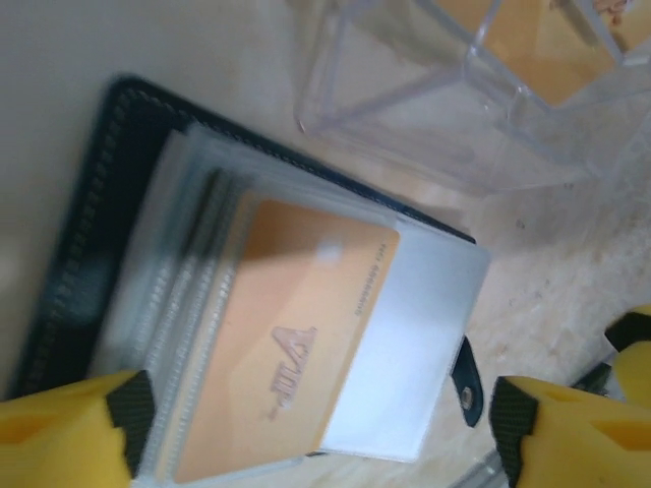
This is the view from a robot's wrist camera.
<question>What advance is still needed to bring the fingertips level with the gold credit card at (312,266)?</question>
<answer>32 millimeters</answer>
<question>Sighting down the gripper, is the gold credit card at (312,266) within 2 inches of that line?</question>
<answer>yes</answer>
